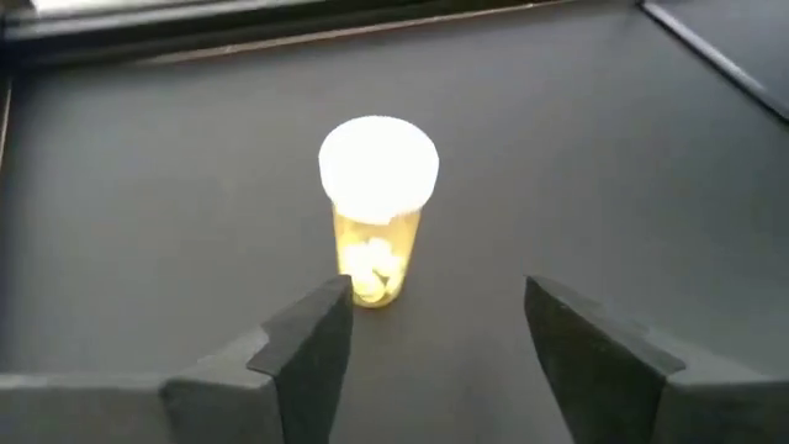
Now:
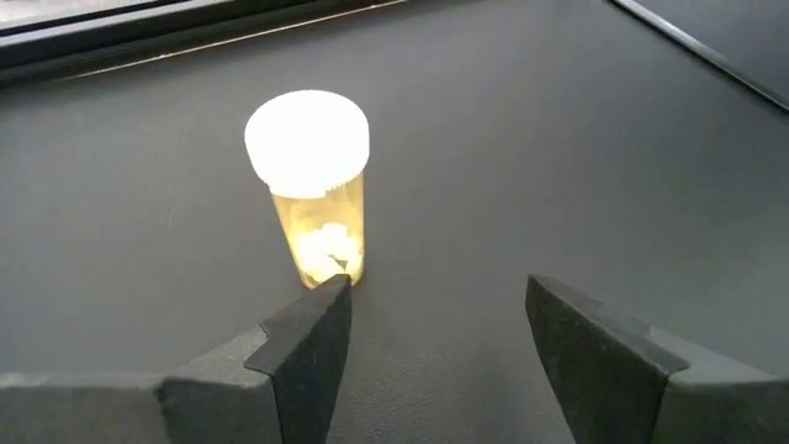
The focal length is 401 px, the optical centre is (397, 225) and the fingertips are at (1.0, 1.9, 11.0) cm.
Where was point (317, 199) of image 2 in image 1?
[381, 225]
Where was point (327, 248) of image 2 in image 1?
[376, 266]
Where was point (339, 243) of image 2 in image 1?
[388, 262]
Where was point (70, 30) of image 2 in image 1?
[134, 19]
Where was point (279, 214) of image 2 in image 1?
[337, 231]
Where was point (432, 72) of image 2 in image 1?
[491, 90]
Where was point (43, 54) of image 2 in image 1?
[105, 40]
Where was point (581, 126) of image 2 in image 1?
[626, 153]
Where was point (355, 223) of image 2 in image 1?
[404, 243]
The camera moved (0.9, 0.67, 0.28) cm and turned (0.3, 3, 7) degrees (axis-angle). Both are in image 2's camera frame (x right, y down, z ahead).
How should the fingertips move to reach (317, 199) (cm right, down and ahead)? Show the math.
Same point in image 1: (381, 225)
Lens distortion: small
Corrected for the turn = (381, 225) rotated by (-0.3, -3, -7) degrees = (360, 230)
Disparity in x = 360 − 317 = 43 px
Pixels from centre = 360 − 397 = -37 px
Depth = (focal length × move right − pixels from centre × move ahead) ÷ disparity = (401 × 0.9 − (-37) × 0.28) ÷ 43 = (360.9 − (-10.36)) ÷ 43 = 371.26 ÷ 43 = 8.6 cm
Right of the camera = (x − centre x) × depth ÷ focal length = (317 − 397) × 8.6 ÷ 401 = -1.7 cm
Down from the camera = (y − centre y) × depth ÷ focal length = (199 − 225) × 8.6 ÷ 401 = -0.6 cm
Offset = (right, down, depth) − fingertips = (-1.7, -0.6, 8.6) − (1.0, 1.9, 11.0) = (-2.7, -2.5, -2.4) cm
Is that point where the fingertips would close? no
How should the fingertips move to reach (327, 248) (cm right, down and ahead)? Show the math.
Same point in image 1: (376, 266)
Lens distortion: small
Corrected for the turn = (376, 266) rotated by (-0.3, -3, -7) degrees = (360, 272)
Disparity in x = 360 − 327 = 33 px
Pixels from centre = 360 − 397 = -37 px
Depth = (focal length × move right − pixels from centre × move ahead) ÷ disparity = (401 × 0.9 − (-37) × 0.28) ÷ 33 = (360.9 − (-10.36)) ÷ 33 = 371.26 ÷ 33 = 11.3 cm
Right of the camera = (x − centre x) × depth ÷ focal length = (327 − 397) × 11.3 ÷ 401 = -2.0 cm
Down from the camera = (y − centre y) × depth ÷ focal length = (248 − 225) × 11.3 ÷ 401 = 0.6 cm
Offset = (right, down, depth) − fingertips = (-2.0, 0.6, 11.3) − (1.0, 1.9, 11.0) = (-3.0, -1.3, 0.3) cm
Is that point where the fingertips would close? maybe
